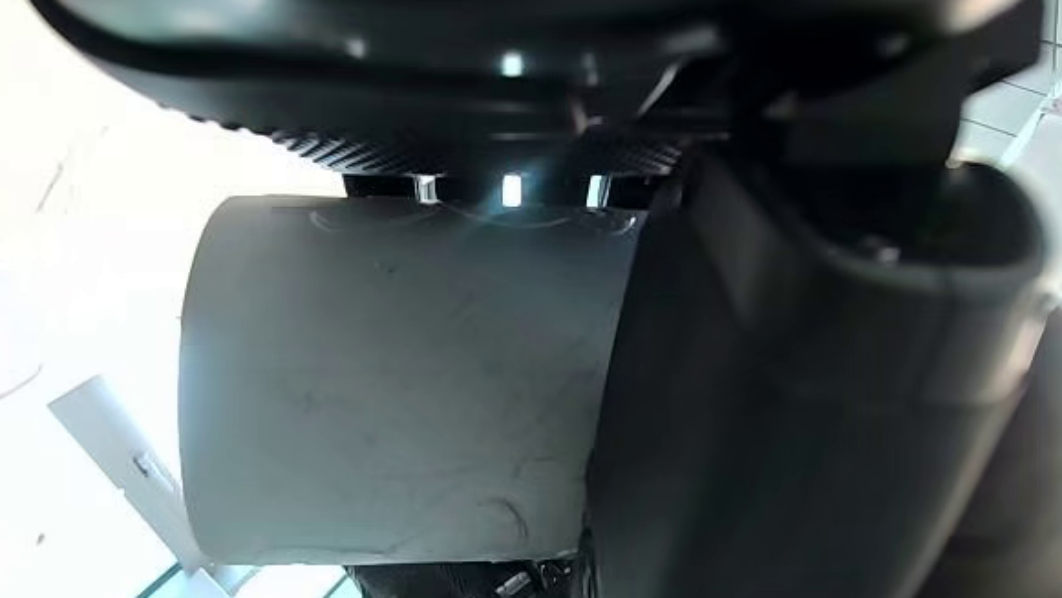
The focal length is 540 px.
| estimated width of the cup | 5.7 cm |
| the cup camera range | 7.3 cm |
